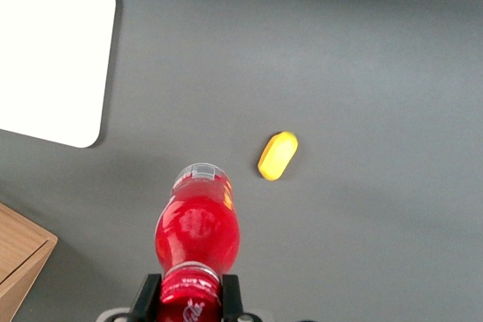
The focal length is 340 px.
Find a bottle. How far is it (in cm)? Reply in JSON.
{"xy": [197, 230], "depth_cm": 17.9}
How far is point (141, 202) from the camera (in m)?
0.62
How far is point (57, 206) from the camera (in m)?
0.63
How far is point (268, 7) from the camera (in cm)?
50.6
